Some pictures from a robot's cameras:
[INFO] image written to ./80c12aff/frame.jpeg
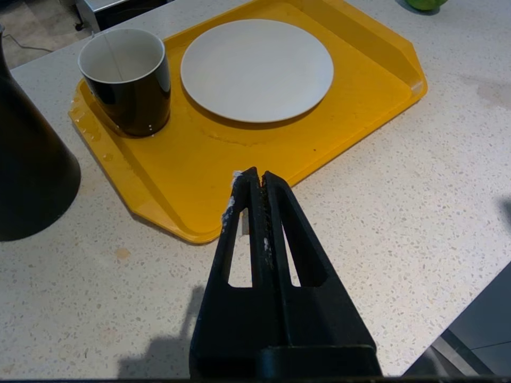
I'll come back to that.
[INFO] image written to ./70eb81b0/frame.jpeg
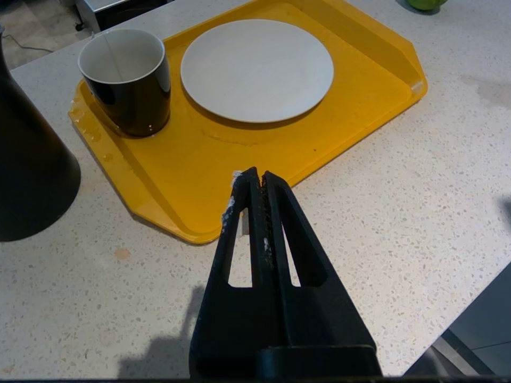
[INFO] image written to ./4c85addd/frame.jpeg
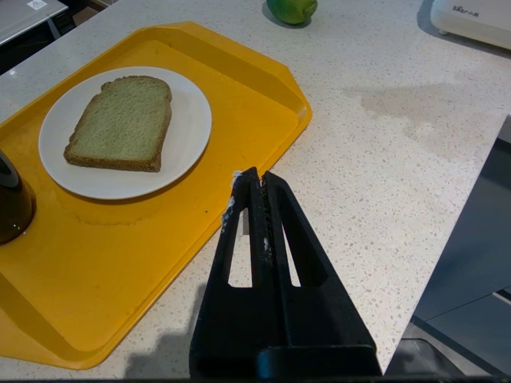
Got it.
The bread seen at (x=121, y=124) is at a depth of 38.6 cm.
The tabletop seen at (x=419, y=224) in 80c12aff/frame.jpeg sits 37.7 cm from the camera.
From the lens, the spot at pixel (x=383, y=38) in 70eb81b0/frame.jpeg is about 49.5 cm away.
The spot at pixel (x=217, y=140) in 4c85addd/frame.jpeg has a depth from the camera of 41.9 cm.
